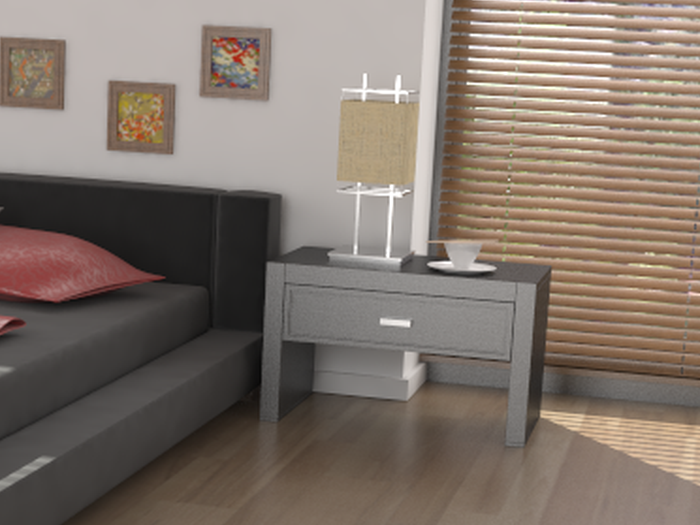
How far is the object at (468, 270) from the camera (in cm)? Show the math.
Opposite edges: (428, 265), (495, 269)
Physical size ≈ 17.7 cm
Apparent size = √((495 - 428)² + (269 - 265)²) = 67 px
Focal length ≈ 1670 px
Distance from the camera = focal length × physical size / apparent size = 1670 × 17.7 / 67 = 441.2 cm
